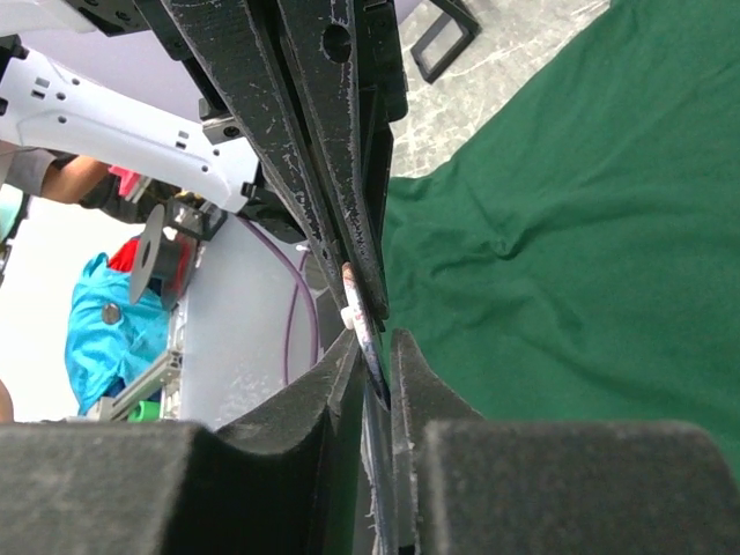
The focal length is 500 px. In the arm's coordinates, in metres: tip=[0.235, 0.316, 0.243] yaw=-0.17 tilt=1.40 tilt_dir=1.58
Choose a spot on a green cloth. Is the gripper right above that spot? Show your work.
Green cloth: pixel (631, 249)
Going straight down, the gripper lands at: (661, 428)
Error right in the image ≈ 0.005 m (as if seen from straight overhead; perspective puts the point's pixel left of the landing spot)
Error up in the image ≈ 0.117 m
Image right, in the arm's axes = (cos(yaw), sin(yaw)) = (cos(-0.17), sin(-0.17)) = (0.986, -0.169)
Image up, in the arm's axes = (-sin(yaw), cos(yaw)) = (0.169, 0.986)
Move = error right * image right + error up * image up = 0.005 * (0.986, -0.169) + 0.117 * (0.169, 0.986) = (0.025, 0.115) m
Target = tip + move = (0.235, 0.316) + (0.025, 0.115) = (0.260, 0.431) m
Distance to move = sqrt(0.025^2 + 0.115^2) = 0.118 m
Lined up (within 0.02 m)? 0.118 >= 0.02, so no
